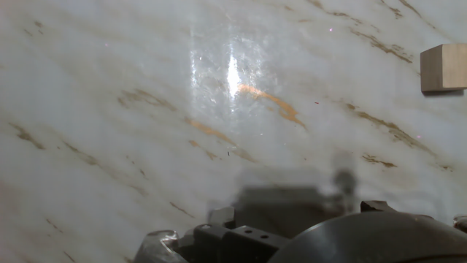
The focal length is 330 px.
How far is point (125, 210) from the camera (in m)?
0.43
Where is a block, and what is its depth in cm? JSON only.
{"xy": [443, 59], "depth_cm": 37.7}
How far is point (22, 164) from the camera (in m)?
0.43
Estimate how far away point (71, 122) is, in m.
0.43
